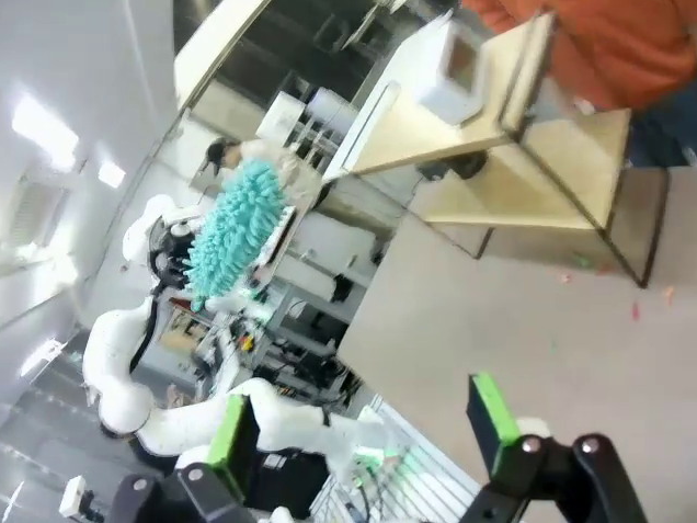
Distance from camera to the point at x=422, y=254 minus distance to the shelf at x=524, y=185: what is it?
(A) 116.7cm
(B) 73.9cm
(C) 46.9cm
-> (C)
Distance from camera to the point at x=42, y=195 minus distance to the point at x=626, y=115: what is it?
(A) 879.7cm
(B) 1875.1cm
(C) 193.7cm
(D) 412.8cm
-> (C)
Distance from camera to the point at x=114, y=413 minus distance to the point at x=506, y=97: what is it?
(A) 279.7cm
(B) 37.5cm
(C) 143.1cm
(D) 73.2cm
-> (B)
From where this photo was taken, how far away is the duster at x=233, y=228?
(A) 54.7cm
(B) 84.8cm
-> (A)
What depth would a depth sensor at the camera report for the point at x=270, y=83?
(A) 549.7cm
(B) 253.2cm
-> (A)
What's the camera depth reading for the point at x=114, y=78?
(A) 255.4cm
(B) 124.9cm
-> (A)
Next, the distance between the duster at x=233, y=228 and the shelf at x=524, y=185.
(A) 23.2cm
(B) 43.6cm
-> (B)
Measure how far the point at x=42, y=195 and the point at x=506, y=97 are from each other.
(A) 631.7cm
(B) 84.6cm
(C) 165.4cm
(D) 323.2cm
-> (D)
